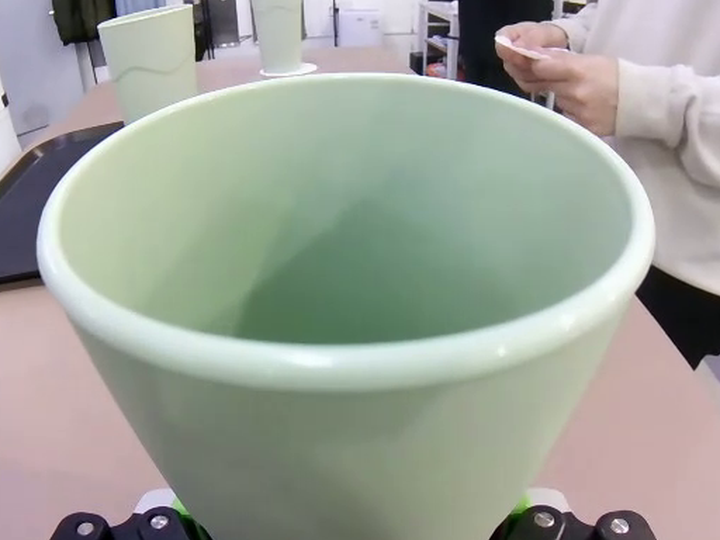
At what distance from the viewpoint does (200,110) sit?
0.102 metres

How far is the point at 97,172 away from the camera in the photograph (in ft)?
0.266

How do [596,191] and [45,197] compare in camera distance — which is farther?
[45,197]

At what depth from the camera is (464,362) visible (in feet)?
0.167

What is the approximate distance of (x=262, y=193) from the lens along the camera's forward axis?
11.8cm

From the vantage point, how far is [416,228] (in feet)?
0.407

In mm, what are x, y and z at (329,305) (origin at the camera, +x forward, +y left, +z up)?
(138, 8, -10)

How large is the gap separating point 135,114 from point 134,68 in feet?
0.154

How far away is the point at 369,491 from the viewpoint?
61 mm

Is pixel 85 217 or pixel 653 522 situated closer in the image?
pixel 85 217

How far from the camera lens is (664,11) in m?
0.413

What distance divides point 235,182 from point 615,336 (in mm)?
246

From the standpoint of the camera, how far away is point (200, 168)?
0.106 metres

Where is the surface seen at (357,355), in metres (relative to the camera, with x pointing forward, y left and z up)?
(0.051, 0.000, -0.008)

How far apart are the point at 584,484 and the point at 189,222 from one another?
19.5 cm

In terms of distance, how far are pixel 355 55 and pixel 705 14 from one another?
2.070ft

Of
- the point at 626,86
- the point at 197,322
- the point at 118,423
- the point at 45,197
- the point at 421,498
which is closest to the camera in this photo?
the point at 421,498

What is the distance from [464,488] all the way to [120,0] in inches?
167.24

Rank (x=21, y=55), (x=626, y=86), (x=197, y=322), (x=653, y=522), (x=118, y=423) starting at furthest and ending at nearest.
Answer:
(x=21, y=55)
(x=626, y=86)
(x=118, y=423)
(x=653, y=522)
(x=197, y=322)

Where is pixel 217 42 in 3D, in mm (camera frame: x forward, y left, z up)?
(3703, 1116, 1828)

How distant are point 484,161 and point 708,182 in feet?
1.381

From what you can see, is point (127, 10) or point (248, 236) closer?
point (248, 236)

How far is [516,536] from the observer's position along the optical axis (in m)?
0.090
